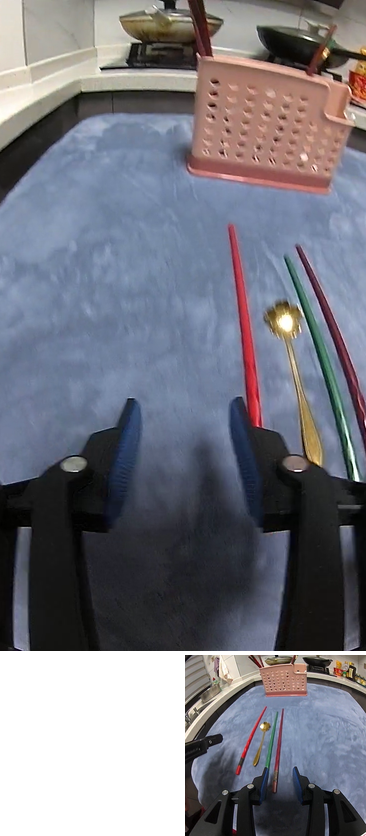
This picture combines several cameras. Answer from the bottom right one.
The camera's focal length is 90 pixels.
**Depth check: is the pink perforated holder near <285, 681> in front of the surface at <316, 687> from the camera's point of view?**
Yes

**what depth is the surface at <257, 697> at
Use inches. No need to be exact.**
The surface at <257, 697> has a depth from the camera of 15 inches.

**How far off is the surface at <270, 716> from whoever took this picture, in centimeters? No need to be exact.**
In this image, the depth of the surface at <270, 716> is roughly 25 centimeters.

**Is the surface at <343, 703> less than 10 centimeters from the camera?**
No

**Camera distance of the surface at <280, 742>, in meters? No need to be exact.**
The z-distance from the camera to the surface at <280, 742> is 0.19 meters.

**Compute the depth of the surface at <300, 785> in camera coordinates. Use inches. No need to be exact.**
Measured from the camera, the surface at <300, 785> is 3 inches away.

